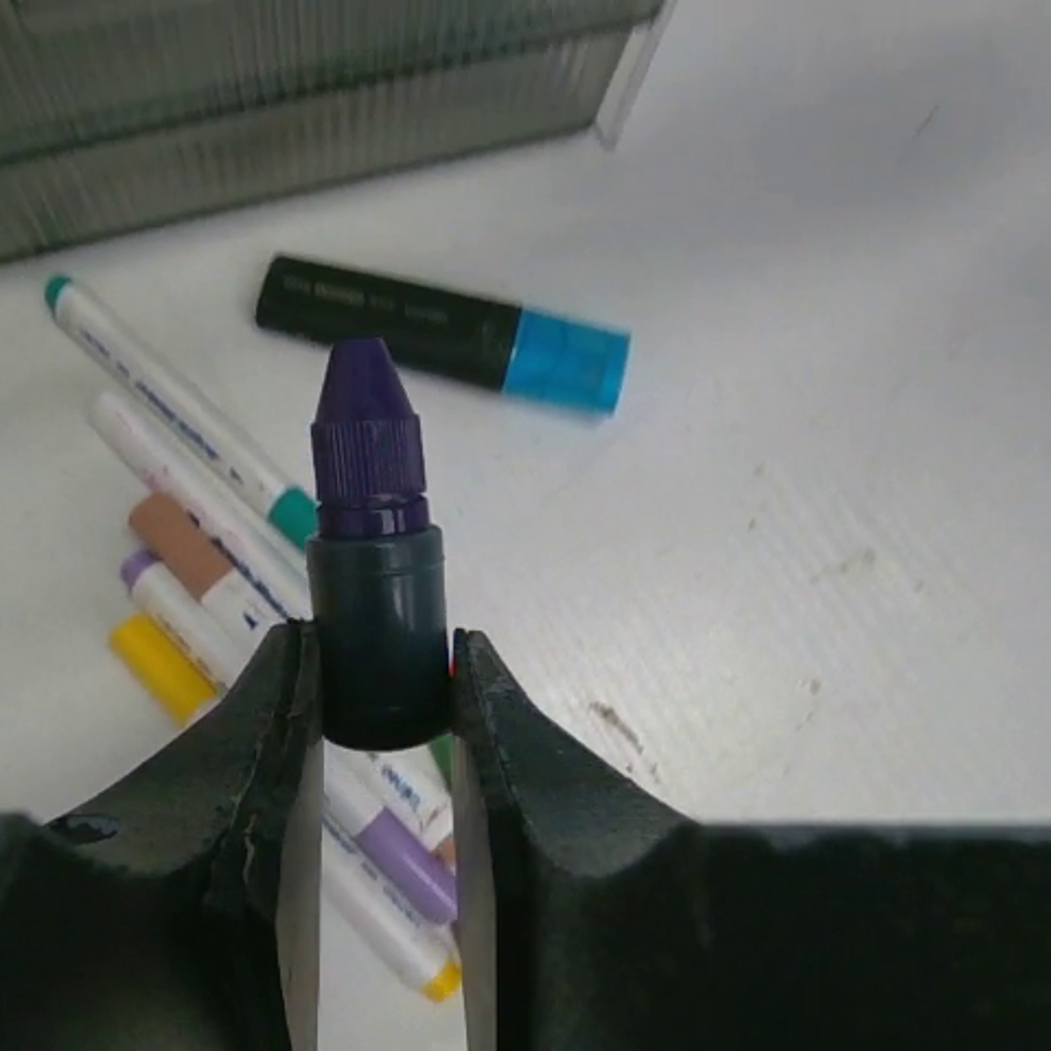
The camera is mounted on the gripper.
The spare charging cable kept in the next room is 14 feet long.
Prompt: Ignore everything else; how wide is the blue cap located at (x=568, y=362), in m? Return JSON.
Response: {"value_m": 0.030}

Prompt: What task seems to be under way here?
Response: The gripper is picking up or moving a small bottle over a white surface.

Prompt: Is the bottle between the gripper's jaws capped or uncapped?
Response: Capped

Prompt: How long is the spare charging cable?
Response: 14 feet

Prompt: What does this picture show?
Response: A dark gripper holds a small dark bottle with a purple cap above a white surface with scattered markers and a ribbed, see-through container.

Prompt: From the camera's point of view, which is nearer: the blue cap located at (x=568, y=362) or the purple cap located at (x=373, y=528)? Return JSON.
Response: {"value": "purple cap"}

